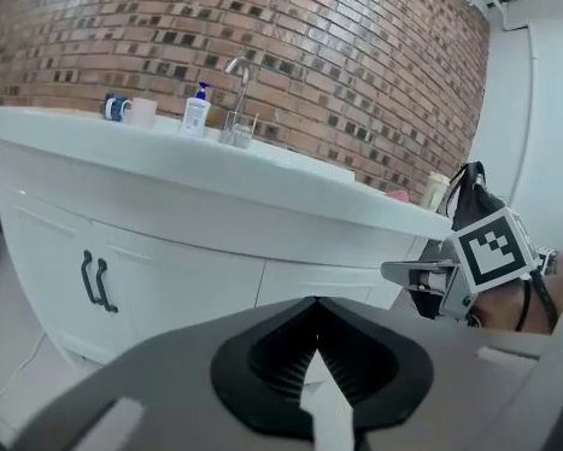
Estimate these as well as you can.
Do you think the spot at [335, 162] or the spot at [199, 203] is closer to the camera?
spot at [199, 203]
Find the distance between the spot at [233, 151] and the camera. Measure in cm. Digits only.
17.9
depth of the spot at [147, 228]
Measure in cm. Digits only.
23.6
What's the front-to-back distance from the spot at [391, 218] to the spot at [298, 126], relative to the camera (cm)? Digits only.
37.3
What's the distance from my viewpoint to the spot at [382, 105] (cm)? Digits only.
60.5
